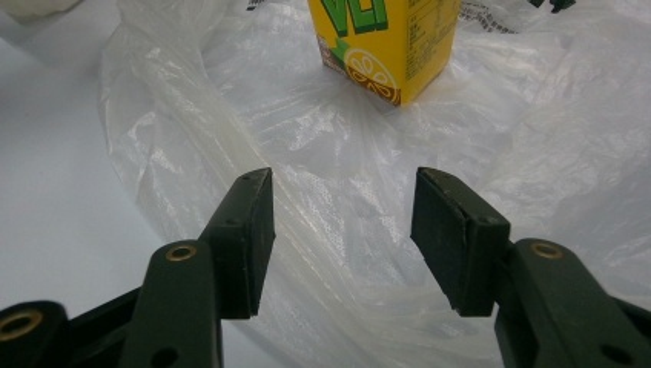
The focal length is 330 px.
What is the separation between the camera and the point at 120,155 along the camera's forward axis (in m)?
0.208

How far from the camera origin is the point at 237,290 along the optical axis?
0.243 feet

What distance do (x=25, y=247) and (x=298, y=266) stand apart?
16.2cm

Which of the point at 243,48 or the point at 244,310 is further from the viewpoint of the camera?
the point at 243,48

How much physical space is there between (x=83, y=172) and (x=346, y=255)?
0.174 meters

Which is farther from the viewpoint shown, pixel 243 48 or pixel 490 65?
pixel 243 48

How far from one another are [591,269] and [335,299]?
9.9 cm

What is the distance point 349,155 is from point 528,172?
0.274 feet

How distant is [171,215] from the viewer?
18.0 cm

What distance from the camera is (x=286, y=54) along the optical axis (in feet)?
0.726

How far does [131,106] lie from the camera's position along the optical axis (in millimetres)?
227

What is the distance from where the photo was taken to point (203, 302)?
5.5 cm

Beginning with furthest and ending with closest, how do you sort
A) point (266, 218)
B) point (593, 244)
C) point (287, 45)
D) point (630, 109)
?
1. point (287, 45)
2. point (630, 109)
3. point (593, 244)
4. point (266, 218)

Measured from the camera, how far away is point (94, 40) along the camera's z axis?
10.73 inches

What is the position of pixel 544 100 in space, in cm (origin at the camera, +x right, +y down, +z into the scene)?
(10.9, -4.1, 16.5)

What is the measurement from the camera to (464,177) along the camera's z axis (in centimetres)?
15.6

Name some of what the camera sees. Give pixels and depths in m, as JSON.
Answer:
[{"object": "carton", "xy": [383, 42], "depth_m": 0.147}]

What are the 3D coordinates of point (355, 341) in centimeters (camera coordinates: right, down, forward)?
(1.2, 6.4, 13.4)
